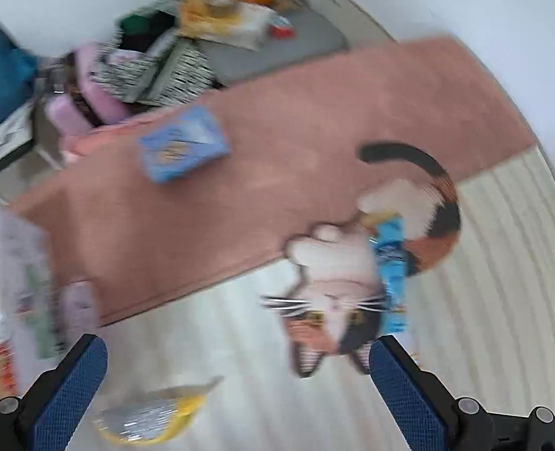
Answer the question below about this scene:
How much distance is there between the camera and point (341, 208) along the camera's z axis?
351 millimetres

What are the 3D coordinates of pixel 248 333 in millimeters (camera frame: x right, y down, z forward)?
(-28, 111, 312)

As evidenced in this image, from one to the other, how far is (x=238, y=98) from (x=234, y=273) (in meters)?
0.23

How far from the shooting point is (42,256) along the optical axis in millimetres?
321

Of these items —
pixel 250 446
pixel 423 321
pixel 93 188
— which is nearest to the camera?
pixel 250 446

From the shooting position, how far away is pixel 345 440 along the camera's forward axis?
0.27 metres

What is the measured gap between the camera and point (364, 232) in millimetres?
342

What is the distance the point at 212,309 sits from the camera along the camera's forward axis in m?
0.32

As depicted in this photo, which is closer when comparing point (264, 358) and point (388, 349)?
point (388, 349)

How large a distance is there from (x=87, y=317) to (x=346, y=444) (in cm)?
31.2

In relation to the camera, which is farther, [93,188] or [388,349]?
[93,188]

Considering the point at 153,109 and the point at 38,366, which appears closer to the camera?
the point at 38,366

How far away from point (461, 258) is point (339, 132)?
21.4cm

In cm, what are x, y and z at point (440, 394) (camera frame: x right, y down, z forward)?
(4.8, 4.6, 7.2)

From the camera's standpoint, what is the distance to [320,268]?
0.33m

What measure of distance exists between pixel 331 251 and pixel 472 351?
21.0cm

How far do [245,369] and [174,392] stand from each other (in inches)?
3.27

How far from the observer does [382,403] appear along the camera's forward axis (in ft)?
0.94

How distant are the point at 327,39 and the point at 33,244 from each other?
0.89 metres

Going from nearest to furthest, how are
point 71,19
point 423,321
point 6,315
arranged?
point 6,315 < point 423,321 < point 71,19

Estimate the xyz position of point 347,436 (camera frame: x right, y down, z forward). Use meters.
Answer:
(0.082, 0.220, 0.275)

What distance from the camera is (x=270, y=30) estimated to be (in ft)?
2.63

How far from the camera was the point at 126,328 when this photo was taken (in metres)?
0.31
